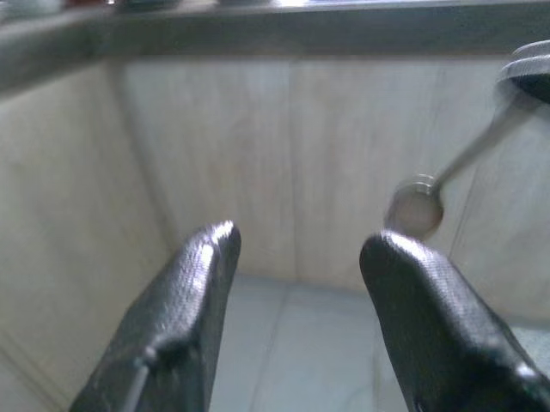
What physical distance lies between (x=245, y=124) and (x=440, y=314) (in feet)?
2.73

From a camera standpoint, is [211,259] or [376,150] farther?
[376,150]

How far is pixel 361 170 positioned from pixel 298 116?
0.19 metres

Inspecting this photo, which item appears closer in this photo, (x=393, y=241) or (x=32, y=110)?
(x=393, y=241)

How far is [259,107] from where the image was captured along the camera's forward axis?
817 mm

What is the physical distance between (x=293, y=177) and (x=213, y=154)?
23.3 cm

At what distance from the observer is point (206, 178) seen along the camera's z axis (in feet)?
3.36

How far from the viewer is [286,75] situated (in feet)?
2.44

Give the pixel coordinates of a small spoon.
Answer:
(416, 207)

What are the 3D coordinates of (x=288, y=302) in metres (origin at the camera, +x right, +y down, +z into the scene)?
(0.030, 0.278, 1.016)

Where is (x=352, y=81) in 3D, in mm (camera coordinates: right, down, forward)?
(151, -253, 703)

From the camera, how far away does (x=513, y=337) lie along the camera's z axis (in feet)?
0.20

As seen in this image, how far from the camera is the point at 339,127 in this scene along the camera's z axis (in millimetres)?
779

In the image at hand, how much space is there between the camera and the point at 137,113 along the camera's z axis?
2.585 ft

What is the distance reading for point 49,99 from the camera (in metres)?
0.58

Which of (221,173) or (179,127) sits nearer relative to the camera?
(179,127)

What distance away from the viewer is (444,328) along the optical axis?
6.2 centimetres

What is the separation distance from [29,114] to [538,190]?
927mm
